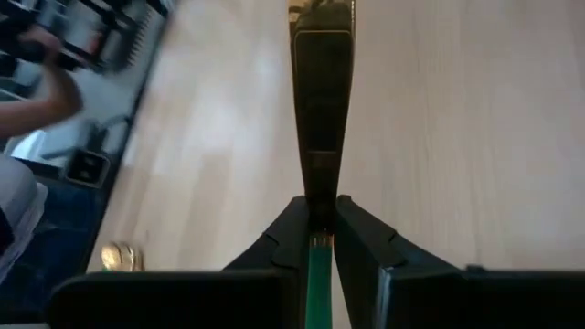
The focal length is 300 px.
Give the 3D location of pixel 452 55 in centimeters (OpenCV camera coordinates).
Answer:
(10.0, -6.7, 18.1)

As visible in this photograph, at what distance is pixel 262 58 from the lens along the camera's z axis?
0.30 metres

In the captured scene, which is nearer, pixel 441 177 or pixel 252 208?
pixel 441 177

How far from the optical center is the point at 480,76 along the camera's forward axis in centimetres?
16.7

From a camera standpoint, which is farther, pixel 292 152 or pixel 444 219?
pixel 292 152

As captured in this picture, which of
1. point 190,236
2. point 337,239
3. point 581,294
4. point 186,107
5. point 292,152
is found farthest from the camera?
point 186,107

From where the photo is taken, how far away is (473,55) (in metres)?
0.17

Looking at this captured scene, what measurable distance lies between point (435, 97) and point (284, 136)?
0.376 ft

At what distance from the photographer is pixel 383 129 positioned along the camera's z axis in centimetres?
19.2

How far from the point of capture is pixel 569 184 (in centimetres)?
12.8

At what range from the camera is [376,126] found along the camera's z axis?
0.20 metres

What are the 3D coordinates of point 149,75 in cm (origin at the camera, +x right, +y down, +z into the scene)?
(-23.1, -14.5, 48.2)

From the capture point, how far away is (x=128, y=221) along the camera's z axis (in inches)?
13.78

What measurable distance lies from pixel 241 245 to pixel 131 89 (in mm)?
387

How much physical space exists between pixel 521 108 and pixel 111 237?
41.7cm

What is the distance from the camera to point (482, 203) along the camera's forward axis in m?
0.14

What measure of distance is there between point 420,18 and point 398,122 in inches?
3.14

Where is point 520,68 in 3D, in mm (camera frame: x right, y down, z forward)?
(123, -51, 156)

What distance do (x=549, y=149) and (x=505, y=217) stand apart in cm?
3.7

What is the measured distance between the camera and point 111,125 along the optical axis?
1.459 ft

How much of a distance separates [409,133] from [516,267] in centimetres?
8.6

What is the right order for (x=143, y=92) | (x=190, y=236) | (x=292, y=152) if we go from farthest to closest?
(x=143, y=92), (x=190, y=236), (x=292, y=152)
